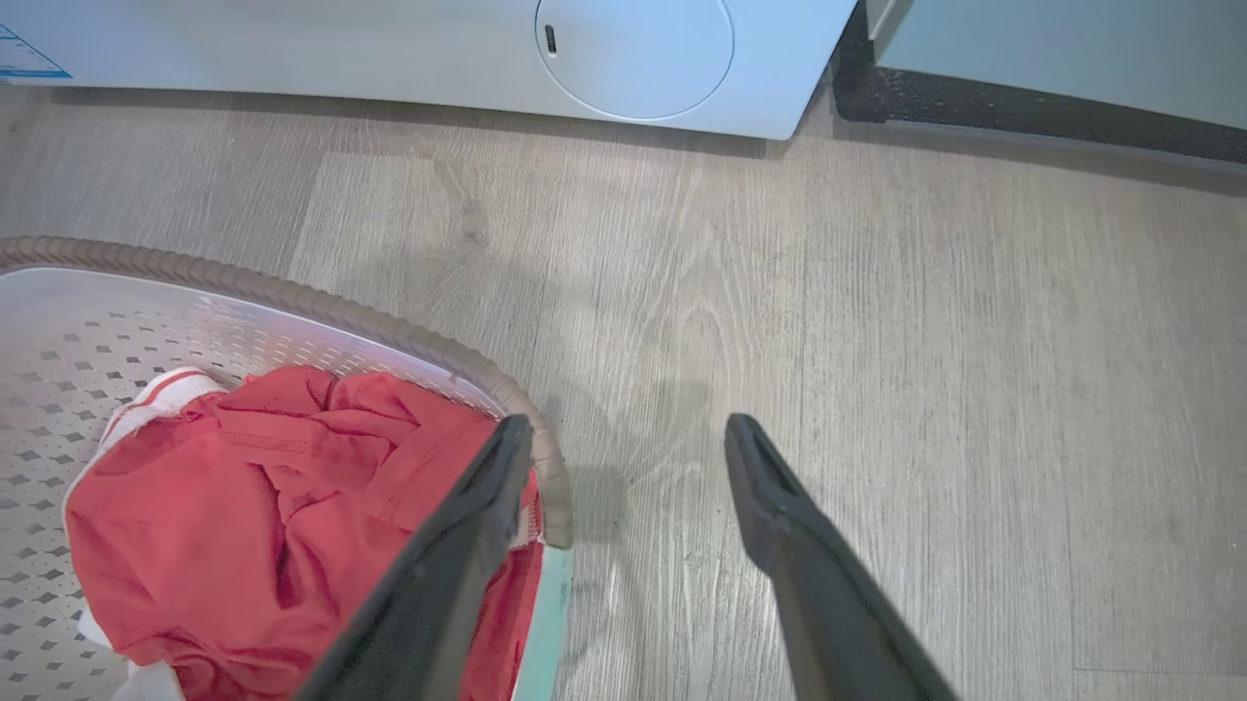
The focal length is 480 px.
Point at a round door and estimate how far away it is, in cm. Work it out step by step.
Location: (633, 44)
Edges: (543, 59), (731, 59)
Span in the image = 731 - 543 = 188 px
True span: about 10.6 cm
Depth = focal length * true span / span in the image = 480 * 10.6 / 188 = 27.1 cm
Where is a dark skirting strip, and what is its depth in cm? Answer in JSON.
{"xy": [1052, 117], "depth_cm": 30.0}
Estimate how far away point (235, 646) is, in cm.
21.8
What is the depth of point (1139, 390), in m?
0.32
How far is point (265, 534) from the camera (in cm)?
22.5
